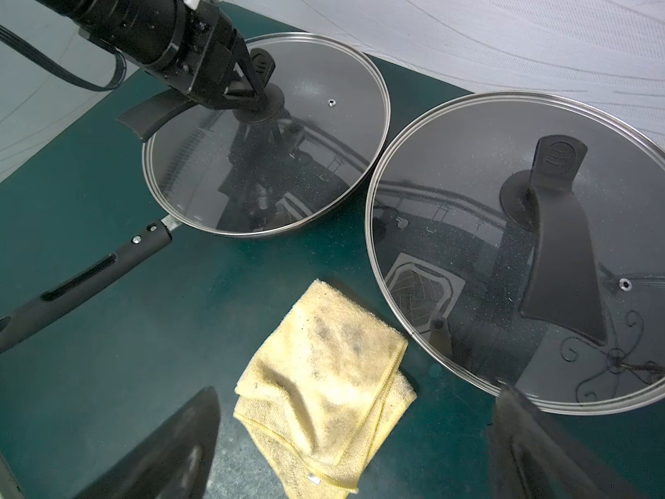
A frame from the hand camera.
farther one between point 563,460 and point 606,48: point 606,48
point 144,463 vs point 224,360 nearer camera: point 144,463
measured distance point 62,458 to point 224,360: 0.190 m
